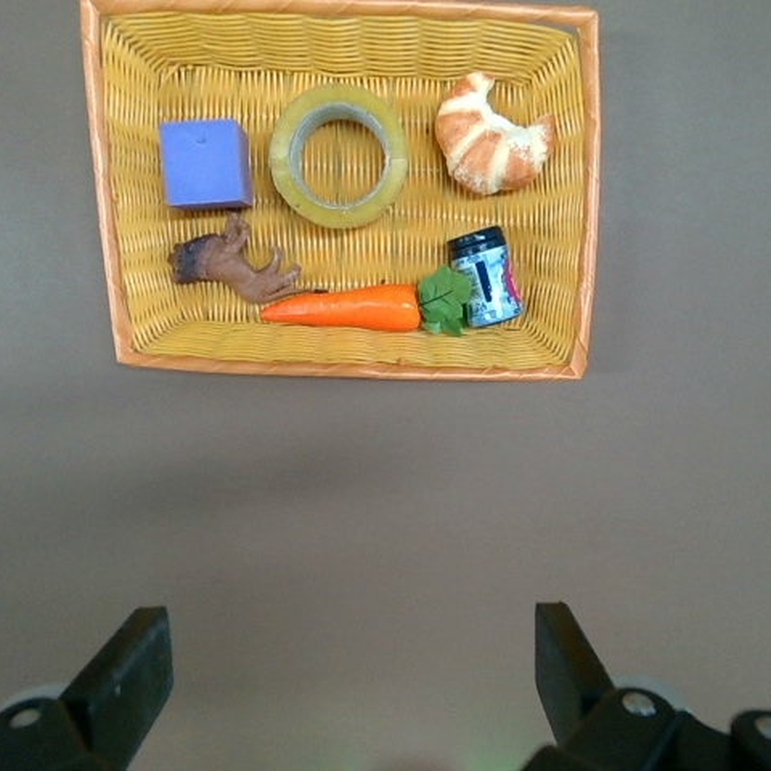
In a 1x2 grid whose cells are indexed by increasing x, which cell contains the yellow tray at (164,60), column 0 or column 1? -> Column 0
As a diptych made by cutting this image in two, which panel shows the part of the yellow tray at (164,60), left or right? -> Left
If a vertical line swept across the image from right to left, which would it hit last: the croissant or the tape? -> The tape
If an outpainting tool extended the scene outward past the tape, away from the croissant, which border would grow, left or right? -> Left
